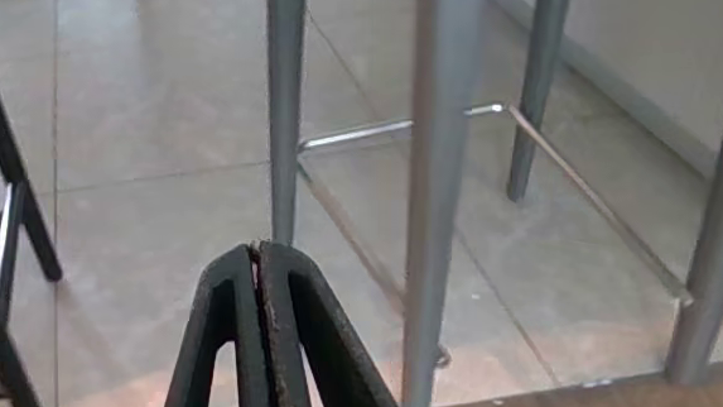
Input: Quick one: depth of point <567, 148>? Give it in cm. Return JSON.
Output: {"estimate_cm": 148}
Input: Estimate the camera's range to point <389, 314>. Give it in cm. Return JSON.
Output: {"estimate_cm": 112}
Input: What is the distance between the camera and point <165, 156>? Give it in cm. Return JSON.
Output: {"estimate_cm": 145}
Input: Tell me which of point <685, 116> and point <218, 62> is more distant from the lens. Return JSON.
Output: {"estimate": "point <218, 62>"}
